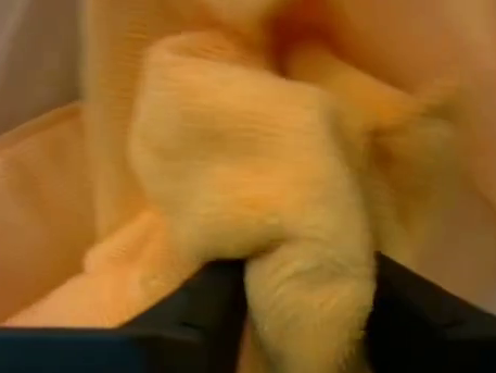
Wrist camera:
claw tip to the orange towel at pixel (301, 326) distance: 4 centimeters
